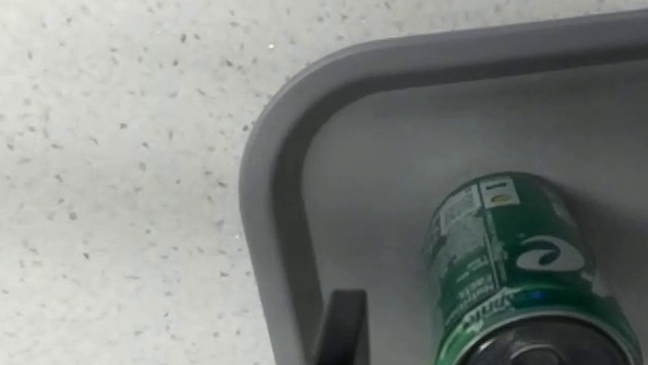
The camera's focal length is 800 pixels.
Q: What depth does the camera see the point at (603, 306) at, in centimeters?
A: Approximately 19.9 cm.
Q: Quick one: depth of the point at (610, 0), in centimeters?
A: Approximately 26.6 cm.
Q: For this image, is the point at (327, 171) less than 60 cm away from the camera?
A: Yes.
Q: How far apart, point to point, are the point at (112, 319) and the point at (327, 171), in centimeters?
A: Approximately 10.7 cm.
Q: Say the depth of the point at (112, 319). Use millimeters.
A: Approximately 326 mm.
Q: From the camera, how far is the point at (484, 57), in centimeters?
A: Approximately 25.9 cm.
